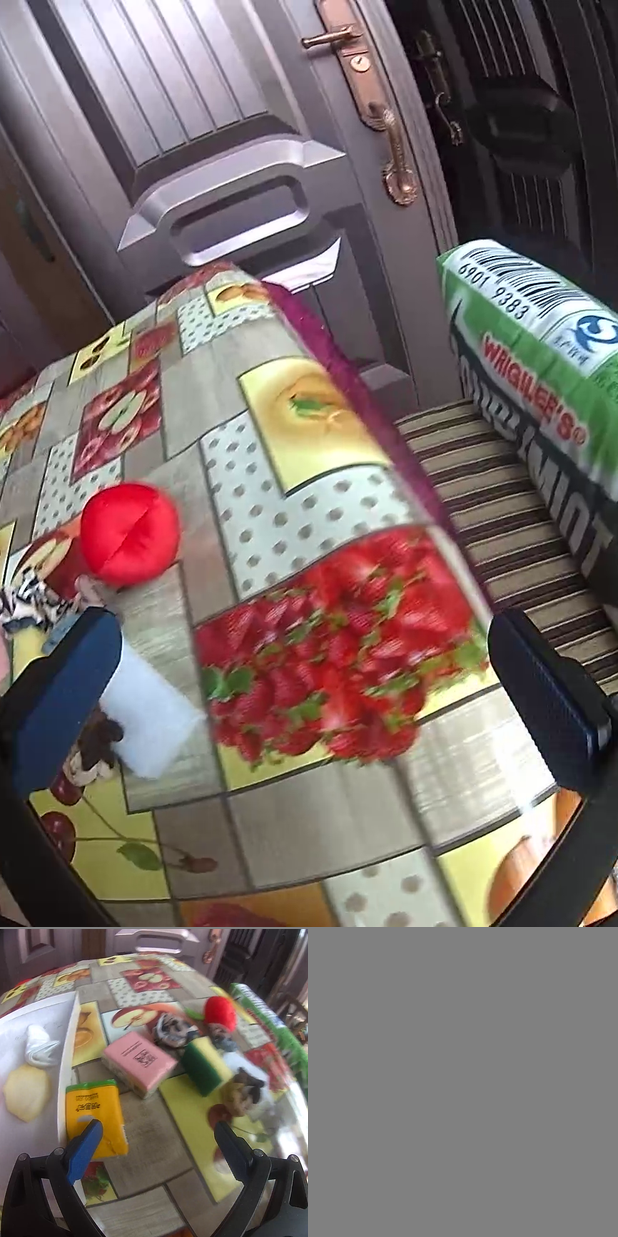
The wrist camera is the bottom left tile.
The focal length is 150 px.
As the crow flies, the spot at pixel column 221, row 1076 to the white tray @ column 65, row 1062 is one hundred sixty-seven millimetres.
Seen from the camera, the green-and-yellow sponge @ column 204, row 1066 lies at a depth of one hundred forty-nine millimetres.
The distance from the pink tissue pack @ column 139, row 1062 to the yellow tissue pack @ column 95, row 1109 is sixty-five millimetres.
